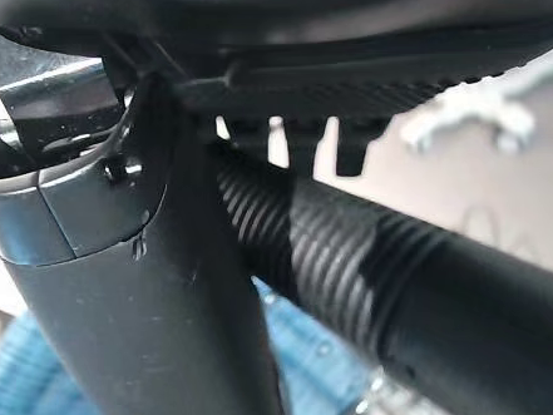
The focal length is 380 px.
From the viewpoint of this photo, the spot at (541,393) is 2.6 in away.
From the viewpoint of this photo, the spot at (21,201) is 2.4 in away.
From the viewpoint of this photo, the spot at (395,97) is 2.9 in away.
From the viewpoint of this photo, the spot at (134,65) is 2.5 in away.
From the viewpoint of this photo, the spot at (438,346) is 2.9 in away.
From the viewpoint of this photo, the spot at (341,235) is 3.2 in away.
